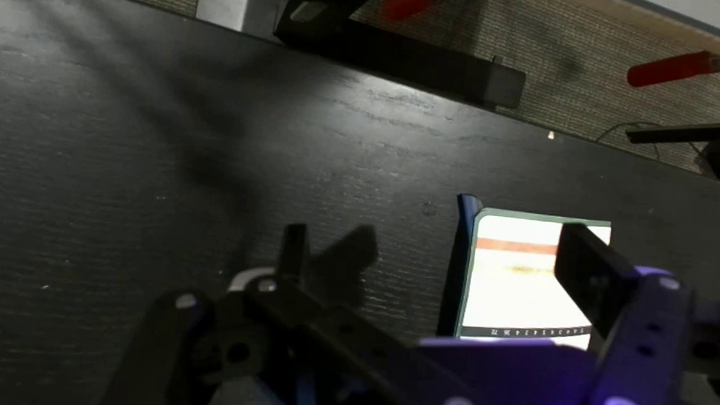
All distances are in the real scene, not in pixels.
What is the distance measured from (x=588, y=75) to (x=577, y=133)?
0.130 meters

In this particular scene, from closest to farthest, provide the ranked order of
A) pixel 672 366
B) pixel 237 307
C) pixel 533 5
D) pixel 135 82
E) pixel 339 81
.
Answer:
1. pixel 672 366
2. pixel 237 307
3. pixel 135 82
4. pixel 339 81
5. pixel 533 5

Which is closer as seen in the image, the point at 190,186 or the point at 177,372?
the point at 177,372

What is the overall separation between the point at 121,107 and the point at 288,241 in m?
0.124

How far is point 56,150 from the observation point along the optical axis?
0.674 feet

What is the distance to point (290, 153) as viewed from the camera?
0.764ft

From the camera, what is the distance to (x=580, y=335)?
29.6 centimetres

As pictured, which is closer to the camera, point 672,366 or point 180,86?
point 672,366

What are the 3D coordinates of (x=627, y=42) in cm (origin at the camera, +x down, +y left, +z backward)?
(-36.2, -60.5, -104.9)

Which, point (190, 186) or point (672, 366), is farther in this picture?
point (190, 186)

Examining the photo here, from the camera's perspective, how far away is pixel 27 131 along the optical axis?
20.1 cm

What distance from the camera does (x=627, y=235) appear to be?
296 mm

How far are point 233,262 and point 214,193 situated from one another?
0.122 ft

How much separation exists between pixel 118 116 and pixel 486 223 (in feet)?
0.654

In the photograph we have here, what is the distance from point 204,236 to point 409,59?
774mm

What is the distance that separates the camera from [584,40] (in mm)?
1022

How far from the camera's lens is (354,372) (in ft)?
0.265

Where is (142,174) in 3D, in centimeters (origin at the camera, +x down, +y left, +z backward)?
(-1.3, 10.4, -21.6)

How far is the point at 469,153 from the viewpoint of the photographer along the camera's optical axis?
259mm

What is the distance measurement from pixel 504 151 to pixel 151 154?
0.188m

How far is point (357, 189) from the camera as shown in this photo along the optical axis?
0.804 ft

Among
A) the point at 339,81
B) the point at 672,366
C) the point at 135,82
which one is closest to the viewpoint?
the point at 672,366

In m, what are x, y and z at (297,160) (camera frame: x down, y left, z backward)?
(-0.022, 0.032, -0.234)
